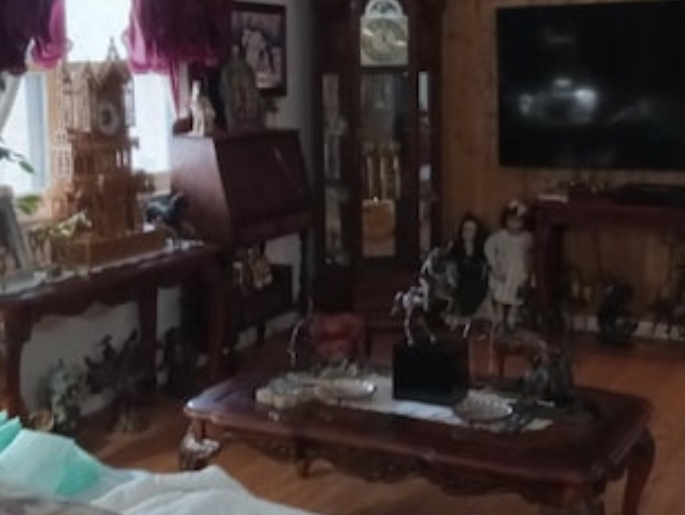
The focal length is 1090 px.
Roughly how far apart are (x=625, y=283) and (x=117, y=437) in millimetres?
2702

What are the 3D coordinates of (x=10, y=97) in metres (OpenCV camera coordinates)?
(-1.19, -0.57, 3.89)

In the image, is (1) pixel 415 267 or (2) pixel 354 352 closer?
(2) pixel 354 352

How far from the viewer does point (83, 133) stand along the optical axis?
4.13m

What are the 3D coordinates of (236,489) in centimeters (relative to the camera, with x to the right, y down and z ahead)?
(-23, 50, 237)

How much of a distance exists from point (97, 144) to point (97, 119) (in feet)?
0.31

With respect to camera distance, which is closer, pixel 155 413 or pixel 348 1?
pixel 155 413

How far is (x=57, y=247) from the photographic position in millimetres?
4005

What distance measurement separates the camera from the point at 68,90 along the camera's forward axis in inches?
162

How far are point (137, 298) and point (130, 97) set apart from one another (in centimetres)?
82

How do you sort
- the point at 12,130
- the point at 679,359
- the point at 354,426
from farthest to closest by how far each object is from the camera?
the point at 679,359 → the point at 12,130 → the point at 354,426

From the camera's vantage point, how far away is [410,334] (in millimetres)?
3137

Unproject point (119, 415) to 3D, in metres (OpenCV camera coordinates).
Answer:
(-0.89, 0.63, 4.38)

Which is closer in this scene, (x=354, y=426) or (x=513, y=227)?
(x=354, y=426)

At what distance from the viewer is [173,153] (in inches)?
192

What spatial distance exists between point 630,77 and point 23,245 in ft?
9.92

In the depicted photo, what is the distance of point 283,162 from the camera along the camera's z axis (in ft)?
17.1

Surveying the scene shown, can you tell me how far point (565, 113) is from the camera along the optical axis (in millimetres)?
5453

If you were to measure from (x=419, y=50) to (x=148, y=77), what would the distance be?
1433mm

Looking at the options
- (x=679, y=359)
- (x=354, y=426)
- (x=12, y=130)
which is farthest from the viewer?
(x=679, y=359)

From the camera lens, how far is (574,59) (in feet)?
17.7

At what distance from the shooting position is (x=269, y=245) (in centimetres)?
561

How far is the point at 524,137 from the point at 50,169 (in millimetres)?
2469
